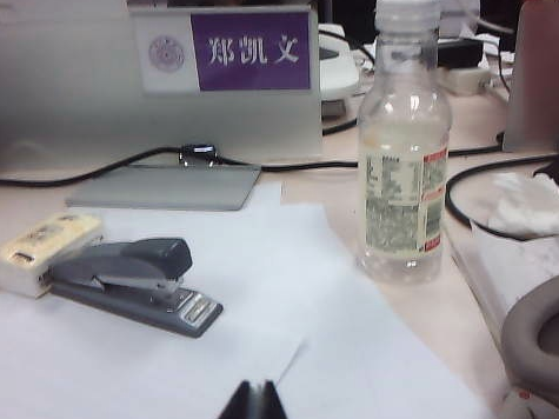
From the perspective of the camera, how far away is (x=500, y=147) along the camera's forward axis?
611 mm

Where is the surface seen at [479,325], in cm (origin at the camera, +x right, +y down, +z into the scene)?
(13.4, 7.8, 35.8)

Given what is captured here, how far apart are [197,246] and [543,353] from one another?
0.286 meters

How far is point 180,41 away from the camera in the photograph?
55.6cm

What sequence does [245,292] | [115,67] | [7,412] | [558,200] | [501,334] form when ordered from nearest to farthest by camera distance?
[501,334] < [7,412] < [245,292] < [558,200] < [115,67]

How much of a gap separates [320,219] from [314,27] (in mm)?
201

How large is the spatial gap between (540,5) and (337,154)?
0.265 meters

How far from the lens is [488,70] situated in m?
0.809

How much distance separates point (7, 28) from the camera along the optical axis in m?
0.568

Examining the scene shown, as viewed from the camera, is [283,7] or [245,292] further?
[283,7]

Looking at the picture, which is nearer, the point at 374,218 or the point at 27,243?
the point at 374,218

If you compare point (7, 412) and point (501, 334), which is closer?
point (501, 334)

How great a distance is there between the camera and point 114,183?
585mm

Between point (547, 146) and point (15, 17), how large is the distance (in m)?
0.679

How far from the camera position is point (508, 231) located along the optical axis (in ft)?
1.462

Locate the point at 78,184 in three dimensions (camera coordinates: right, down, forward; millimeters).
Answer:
(-220, -28, 598)

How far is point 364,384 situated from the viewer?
1.056 feet

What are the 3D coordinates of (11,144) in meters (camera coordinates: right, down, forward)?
(-0.310, -0.076, 0.635)

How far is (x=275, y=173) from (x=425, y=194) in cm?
25.0

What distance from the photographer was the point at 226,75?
0.572 meters

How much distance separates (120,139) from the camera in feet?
2.045

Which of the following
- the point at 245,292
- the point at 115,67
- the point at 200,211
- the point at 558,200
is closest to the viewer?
the point at 245,292

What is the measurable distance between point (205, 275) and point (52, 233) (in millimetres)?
129
